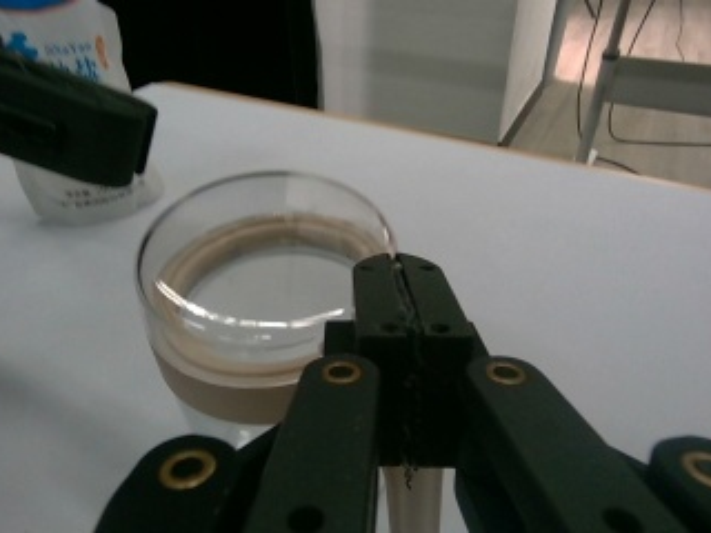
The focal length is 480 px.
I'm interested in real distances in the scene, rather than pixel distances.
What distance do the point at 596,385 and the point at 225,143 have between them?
372mm

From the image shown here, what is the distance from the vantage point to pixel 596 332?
249 millimetres

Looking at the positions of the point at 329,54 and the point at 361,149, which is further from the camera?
the point at 329,54

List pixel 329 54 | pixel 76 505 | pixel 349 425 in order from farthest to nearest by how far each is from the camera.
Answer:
pixel 329 54, pixel 76 505, pixel 349 425

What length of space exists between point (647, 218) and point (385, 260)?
286mm

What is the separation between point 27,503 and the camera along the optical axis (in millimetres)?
192

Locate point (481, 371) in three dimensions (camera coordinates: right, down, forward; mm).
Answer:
(19, 16, 72)

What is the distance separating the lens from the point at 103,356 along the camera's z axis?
0.824 ft

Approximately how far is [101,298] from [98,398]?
0.253 ft

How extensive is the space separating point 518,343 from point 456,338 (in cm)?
18.1

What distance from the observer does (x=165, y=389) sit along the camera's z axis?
0.233 metres

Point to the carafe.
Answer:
(249,292)

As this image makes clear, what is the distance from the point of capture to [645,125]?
2.017 m

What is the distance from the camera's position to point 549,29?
7.059 ft

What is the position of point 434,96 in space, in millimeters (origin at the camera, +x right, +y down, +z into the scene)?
(281, -607, 1724)

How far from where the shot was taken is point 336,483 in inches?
2.02

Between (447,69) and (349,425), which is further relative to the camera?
(447,69)

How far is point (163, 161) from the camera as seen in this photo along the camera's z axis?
42.7 cm
